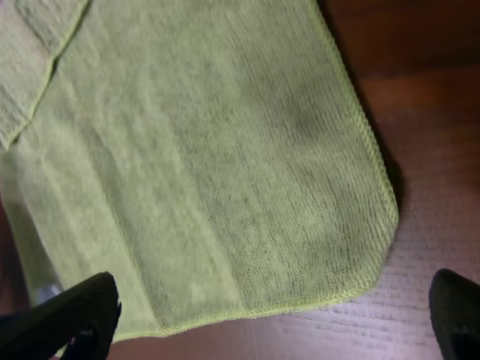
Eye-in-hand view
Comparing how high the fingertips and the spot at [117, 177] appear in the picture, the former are lower.
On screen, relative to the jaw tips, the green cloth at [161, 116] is higher.
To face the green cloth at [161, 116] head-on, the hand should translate 2.4 inches left and 1.1 inches up.
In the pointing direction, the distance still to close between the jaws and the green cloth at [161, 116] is 4.2 inches.
